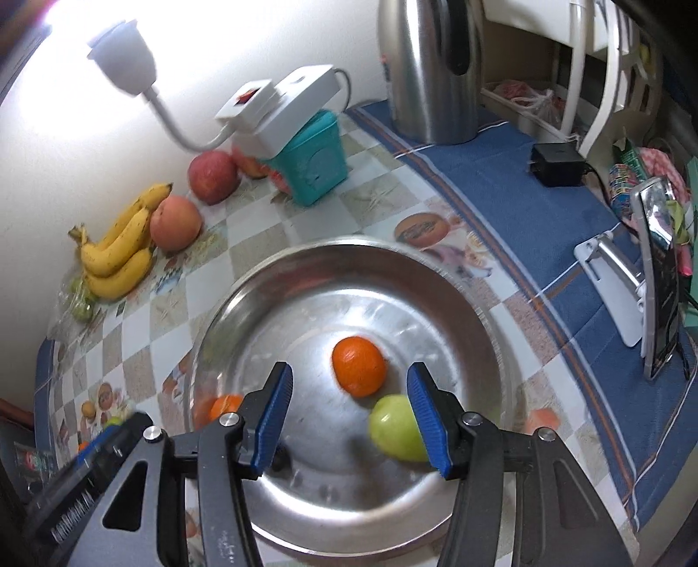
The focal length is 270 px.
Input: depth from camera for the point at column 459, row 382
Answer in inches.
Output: 7 in
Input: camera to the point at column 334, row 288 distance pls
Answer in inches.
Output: 9 in
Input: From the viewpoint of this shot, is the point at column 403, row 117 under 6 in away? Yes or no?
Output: no
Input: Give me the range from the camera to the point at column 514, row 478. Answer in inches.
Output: 5 in
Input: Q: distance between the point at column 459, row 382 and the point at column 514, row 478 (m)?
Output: 0.09 m
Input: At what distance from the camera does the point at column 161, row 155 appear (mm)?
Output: 296 mm
